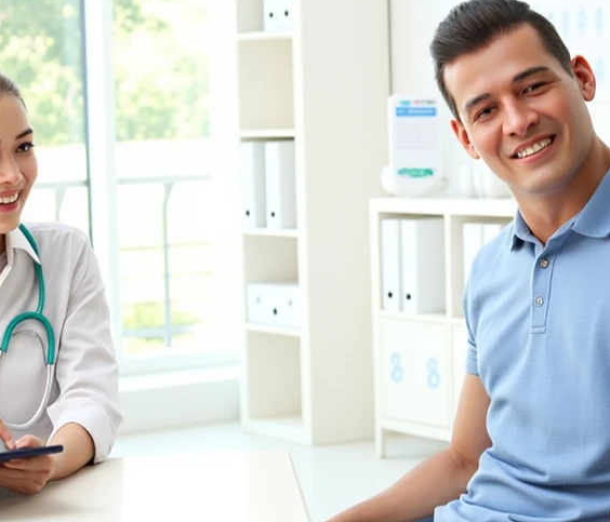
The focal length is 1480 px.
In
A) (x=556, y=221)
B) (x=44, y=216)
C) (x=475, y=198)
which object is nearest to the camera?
(x=556, y=221)

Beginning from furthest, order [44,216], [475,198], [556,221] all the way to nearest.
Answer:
[44,216], [475,198], [556,221]

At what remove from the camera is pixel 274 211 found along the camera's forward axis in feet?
17.5

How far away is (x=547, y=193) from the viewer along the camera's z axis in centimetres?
184

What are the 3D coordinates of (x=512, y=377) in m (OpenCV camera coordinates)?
(0.25, 0.14, 1.81)

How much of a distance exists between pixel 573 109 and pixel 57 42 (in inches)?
158

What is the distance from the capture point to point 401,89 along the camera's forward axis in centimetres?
532

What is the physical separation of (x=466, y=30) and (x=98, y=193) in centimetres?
394

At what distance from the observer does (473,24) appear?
1.86 meters

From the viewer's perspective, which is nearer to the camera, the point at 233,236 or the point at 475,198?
the point at 475,198

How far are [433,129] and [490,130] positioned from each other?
3049 millimetres

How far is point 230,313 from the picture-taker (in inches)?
238

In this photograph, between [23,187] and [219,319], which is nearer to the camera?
[23,187]

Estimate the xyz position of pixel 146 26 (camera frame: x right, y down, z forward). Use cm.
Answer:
(-61, -91, 578)

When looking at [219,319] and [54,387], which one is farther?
[219,319]

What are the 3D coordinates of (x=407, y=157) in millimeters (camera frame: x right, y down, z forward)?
(336, -341, 4869)

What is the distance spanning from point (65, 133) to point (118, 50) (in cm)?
38

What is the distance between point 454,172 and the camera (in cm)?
520

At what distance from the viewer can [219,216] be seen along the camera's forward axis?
6021 mm

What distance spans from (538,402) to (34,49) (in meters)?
4.11

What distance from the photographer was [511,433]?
1.81 metres

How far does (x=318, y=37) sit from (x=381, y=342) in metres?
1.09

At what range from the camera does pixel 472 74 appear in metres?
1.87
